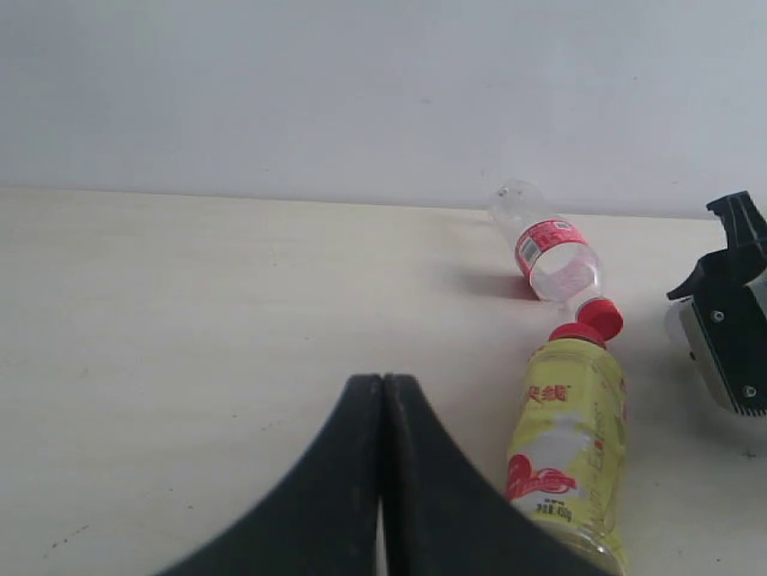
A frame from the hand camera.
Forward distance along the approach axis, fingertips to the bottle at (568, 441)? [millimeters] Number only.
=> 157
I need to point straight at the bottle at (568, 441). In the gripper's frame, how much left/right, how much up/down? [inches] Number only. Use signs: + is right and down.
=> (4, 5)
